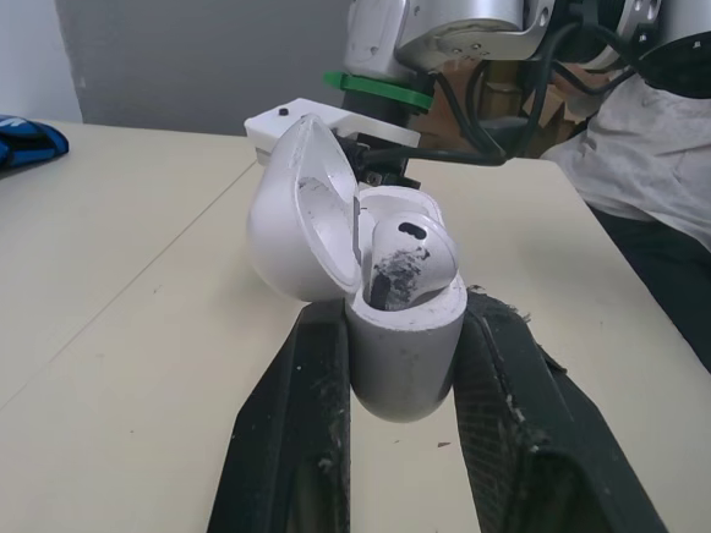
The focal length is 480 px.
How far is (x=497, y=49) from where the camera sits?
25.4 cm

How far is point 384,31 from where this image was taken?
273mm

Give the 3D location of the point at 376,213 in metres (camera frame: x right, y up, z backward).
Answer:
(0.004, 0.010, -0.091)

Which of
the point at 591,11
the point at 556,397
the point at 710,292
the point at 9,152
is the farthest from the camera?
the point at 710,292

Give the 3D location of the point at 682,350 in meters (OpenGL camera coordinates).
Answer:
(0.215, -0.055, -0.311)

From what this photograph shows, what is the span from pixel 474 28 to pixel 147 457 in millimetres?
263

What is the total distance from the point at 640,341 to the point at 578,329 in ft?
0.132

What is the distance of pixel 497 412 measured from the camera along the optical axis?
6.4 cm

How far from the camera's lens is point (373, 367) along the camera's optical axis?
0.078 metres

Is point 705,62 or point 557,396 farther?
point 705,62

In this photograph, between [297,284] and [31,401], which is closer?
[297,284]

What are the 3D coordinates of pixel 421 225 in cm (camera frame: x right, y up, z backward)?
(1.1, 0.7, -7.8)

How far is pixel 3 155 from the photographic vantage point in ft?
1.637

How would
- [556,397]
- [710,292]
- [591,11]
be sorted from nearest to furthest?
[556,397], [591,11], [710,292]

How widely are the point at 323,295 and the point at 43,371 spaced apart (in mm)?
257

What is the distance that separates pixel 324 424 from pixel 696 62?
11.50 inches

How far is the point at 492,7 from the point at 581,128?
0.871 meters

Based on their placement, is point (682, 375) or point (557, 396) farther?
point (682, 375)

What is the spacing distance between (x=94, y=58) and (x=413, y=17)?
683 millimetres

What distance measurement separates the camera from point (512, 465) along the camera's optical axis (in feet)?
0.201

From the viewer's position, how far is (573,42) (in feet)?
0.827

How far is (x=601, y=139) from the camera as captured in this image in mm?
934

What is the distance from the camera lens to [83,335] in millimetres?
294
